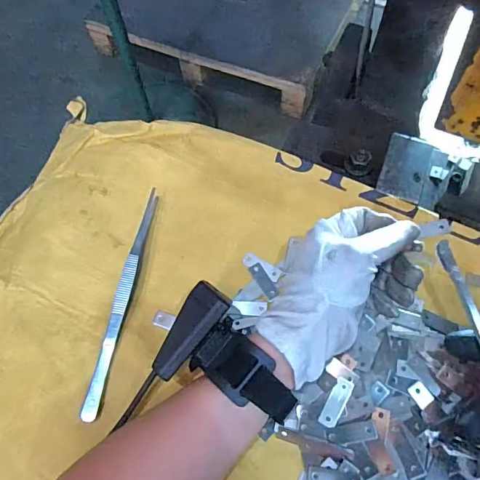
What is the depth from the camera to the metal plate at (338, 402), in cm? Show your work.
Edges: (347, 379), (324, 426)
Actual size parallel to the image plane ≈ 3.8 cm
Size in pixels = √((347 − 324)² + (426 − 379)²) = 52 px
Focal length ≈ 430 px
Depth = focal length × actual size / size in pixels = 430 × 3.8 / 52 = 31.4 cm
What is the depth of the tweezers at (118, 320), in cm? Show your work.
Edges: (155, 188), (86, 422)
Actual size parallel to the image plane ≈ 20.0 cm
Size in pixels = √((155 − 86)² + (422 − 188)²) = 244 px
Depth = focal length × actual size / size in pixels = 430 × 20.0 / 244 = 35.2 cm
